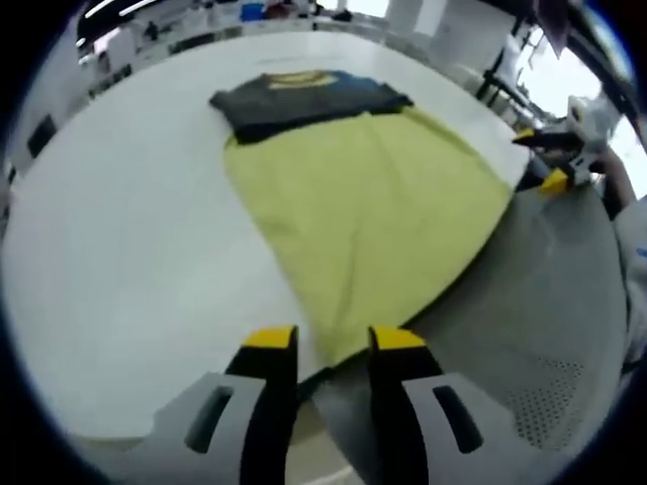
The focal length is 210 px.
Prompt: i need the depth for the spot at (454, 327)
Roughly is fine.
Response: Approximately 155 millimeters.

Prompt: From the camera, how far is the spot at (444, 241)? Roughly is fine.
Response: Approximately 188 millimeters.

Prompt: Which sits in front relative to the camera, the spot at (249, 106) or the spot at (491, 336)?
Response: The spot at (491, 336).

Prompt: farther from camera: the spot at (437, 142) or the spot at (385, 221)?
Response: The spot at (437, 142).

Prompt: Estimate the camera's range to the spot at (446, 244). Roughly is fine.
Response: Approximately 188 millimeters.

